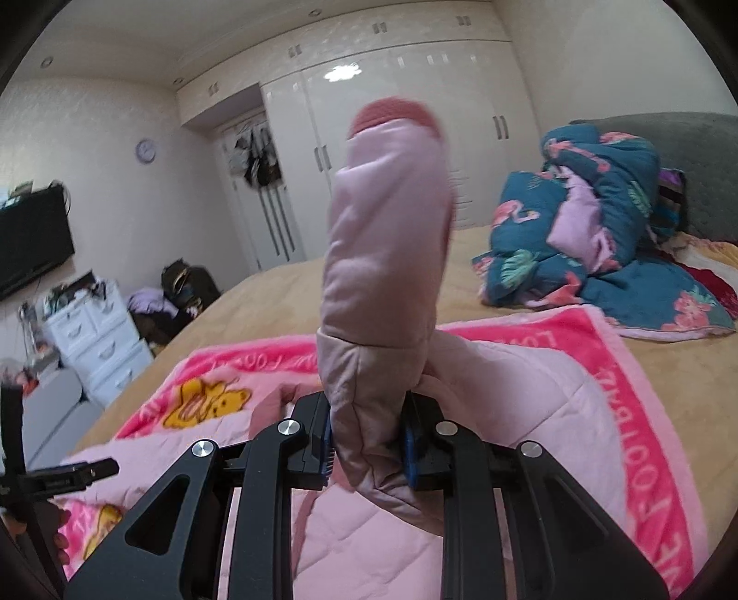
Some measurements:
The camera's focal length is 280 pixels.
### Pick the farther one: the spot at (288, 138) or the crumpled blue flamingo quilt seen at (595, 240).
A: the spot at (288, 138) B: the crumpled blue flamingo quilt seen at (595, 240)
A

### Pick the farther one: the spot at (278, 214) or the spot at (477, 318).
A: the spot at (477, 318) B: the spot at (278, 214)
B

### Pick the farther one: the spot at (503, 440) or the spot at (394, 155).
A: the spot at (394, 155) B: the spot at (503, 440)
B

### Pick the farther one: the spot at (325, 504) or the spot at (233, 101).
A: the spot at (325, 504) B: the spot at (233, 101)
B

